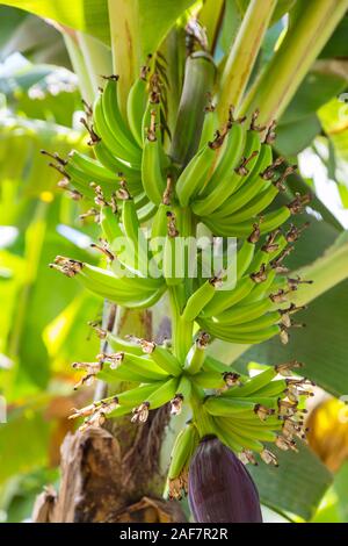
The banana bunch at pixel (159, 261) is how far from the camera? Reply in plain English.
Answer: It's 1.64 meters away.
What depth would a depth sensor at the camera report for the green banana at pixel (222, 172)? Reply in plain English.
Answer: Roughly 1.69 meters from the viewpoint.
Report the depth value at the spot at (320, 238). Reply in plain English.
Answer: 2.19 meters from the camera.
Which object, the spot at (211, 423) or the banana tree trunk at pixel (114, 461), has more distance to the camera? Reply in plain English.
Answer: The banana tree trunk at pixel (114, 461), it's more distant.
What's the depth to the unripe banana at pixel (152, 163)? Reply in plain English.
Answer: It's roughly 1.66 meters from the lens.
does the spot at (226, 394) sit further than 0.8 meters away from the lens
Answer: Yes.
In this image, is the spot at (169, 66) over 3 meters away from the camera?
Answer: No.
